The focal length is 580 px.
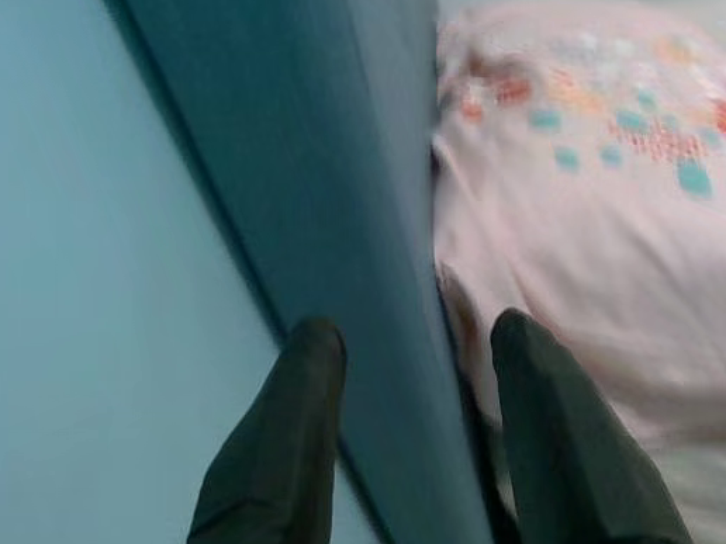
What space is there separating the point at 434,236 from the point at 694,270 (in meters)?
0.172

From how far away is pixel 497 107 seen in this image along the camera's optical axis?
46.4 centimetres

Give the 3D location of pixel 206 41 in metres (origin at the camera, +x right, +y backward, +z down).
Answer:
(-0.066, -0.241, -0.097)

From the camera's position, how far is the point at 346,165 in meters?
0.264

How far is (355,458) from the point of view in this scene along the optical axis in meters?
0.398

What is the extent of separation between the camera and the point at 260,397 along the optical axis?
0.265 feet

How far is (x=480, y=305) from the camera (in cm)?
35.4

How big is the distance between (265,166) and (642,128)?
0.300 m

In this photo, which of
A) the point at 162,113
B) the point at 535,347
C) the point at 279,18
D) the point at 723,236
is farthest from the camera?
the point at 723,236

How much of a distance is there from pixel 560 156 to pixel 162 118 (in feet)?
0.889

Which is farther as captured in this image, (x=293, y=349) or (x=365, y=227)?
(x=365, y=227)

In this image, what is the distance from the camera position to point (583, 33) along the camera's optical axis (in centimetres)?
54.9

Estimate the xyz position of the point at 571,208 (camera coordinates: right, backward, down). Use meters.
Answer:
(0.141, -0.383, -0.043)

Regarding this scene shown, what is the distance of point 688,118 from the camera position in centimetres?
43.2

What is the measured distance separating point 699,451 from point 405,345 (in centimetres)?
25.5

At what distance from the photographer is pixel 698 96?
460 millimetres

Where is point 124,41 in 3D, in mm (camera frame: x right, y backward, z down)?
(-107, -257, -103)

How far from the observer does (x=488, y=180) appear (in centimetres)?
40.4

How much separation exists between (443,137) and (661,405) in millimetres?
251

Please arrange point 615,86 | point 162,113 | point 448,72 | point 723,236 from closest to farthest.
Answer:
point 162,113 → point 723,236 → point 615,86 → point 448,72

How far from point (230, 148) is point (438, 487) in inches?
10.40

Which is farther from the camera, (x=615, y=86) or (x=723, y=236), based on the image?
(x=615, y=86)
